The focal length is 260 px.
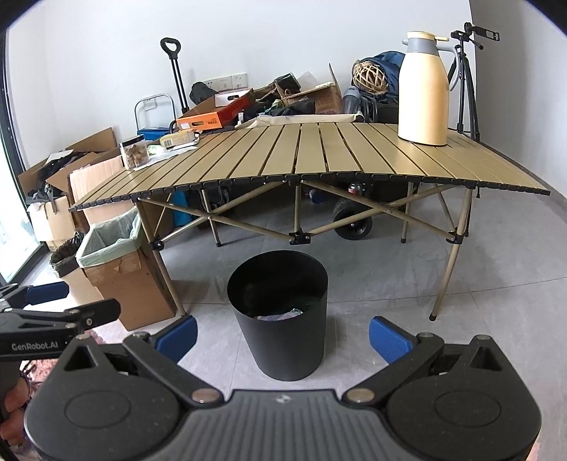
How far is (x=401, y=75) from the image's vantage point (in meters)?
0.53

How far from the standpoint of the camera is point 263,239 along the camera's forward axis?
3.909ft

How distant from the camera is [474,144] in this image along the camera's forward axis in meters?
0.61

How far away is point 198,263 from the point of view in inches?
43.16

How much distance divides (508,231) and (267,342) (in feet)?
4.56

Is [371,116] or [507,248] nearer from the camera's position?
[371,116]

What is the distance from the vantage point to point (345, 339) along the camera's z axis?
73.1 centimetres

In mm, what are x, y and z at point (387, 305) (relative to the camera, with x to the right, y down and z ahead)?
(334, 164, 810)

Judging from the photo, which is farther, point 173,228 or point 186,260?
point 173,228

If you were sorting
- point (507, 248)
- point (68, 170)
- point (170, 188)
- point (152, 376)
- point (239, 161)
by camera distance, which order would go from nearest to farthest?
point (152, 376)
point (170, 188)
point (239, 161)
point (507, 248)
point (68, 170)

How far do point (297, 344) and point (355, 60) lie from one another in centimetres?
141.2

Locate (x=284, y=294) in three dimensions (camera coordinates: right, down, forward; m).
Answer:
(-0.004, 0.107, 0.718)

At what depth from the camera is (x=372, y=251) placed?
1038 millimetres

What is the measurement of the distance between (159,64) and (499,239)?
7.004 feet

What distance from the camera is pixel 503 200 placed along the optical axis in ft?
4.30

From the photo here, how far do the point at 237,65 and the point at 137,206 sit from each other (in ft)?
3.64

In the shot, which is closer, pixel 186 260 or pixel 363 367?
pixel 363 367

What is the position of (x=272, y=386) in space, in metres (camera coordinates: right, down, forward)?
(-0.033, 0.345, 0.635)

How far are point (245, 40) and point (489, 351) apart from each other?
5.288 ft

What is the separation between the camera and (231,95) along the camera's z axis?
1.13 meters

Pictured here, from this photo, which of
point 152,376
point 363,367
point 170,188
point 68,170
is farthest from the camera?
point 68,170

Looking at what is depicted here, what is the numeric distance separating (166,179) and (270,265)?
1.058 feet

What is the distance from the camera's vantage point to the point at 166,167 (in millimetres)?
607
